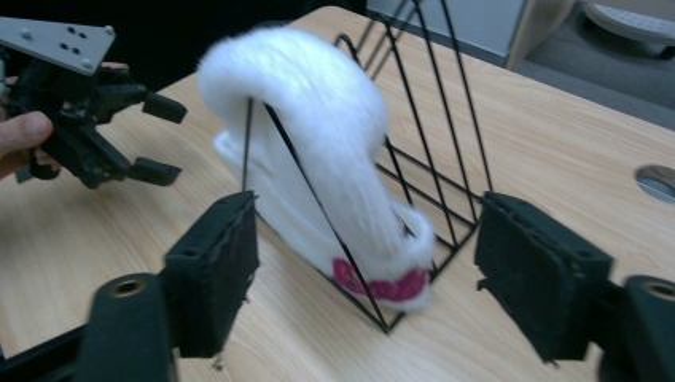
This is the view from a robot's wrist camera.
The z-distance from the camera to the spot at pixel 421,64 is 48 centimetres.
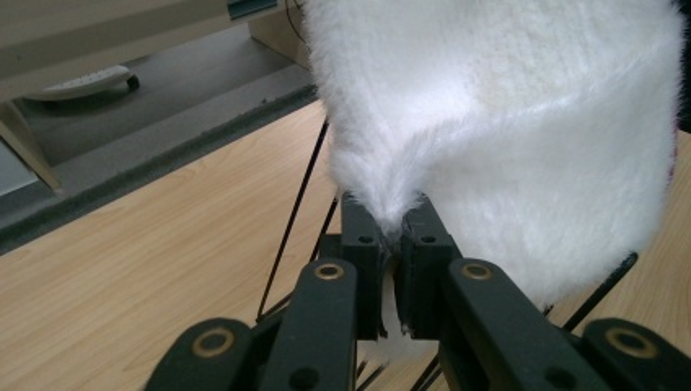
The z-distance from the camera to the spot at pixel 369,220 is 9 centimetres.
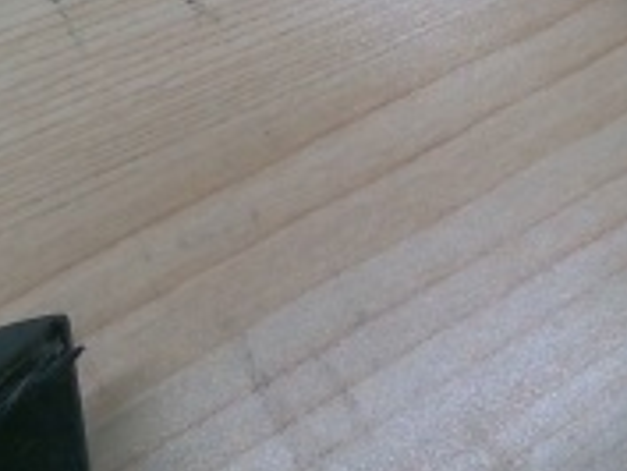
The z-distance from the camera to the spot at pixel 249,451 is 10 centimetres.
